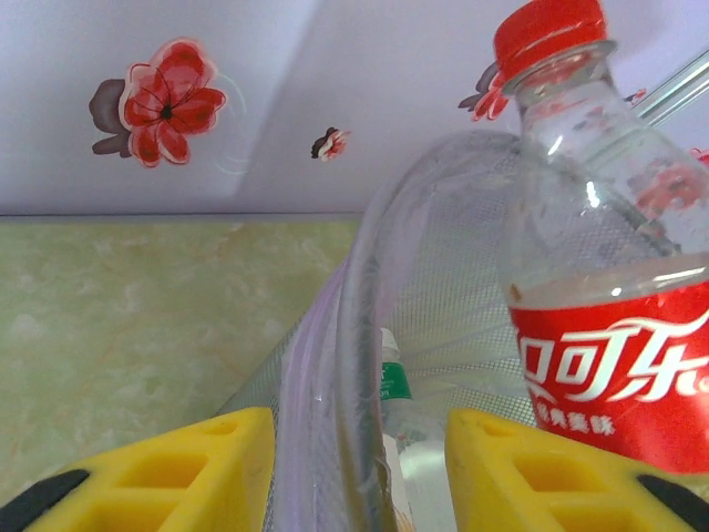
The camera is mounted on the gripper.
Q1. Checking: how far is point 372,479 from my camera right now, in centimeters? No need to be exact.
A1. Depth: 8 cm.

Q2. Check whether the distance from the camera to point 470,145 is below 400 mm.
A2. yep

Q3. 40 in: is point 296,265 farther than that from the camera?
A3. nope

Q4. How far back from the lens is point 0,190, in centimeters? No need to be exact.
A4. About 32 cm from the camera.

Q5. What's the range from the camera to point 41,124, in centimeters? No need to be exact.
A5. I'd say 29 cm.

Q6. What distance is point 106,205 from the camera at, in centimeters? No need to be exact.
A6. Around 38 cm.

